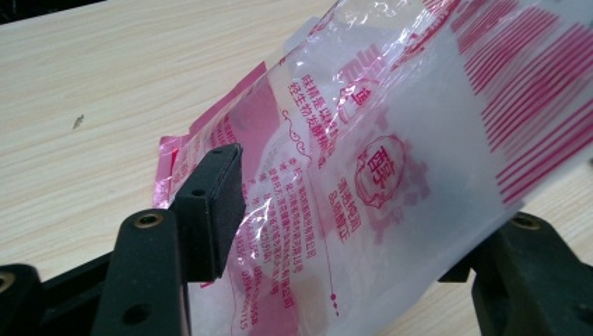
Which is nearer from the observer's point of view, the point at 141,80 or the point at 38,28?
the point at 141,80

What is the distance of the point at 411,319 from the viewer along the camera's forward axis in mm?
149

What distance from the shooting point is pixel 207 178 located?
0.079 m

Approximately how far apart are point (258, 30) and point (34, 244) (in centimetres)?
26.2

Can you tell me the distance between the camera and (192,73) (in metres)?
0.276

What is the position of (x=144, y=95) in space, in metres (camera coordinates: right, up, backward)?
(-0.130, 0.062, -0.259)

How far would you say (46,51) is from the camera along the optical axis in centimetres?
30.8

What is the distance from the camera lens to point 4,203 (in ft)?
0.649

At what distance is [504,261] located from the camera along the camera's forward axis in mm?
60

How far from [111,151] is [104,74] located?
103 millimetres

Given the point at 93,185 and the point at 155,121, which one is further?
the point at 155,121

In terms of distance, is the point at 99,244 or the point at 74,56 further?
the point at 74,56

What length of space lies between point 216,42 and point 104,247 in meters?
0.218

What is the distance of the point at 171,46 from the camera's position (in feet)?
0.996

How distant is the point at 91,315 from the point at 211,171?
0.134 feet

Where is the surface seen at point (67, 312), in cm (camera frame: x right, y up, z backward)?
(-4.6, -2.9, -6.1)

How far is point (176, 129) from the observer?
0.766 ft
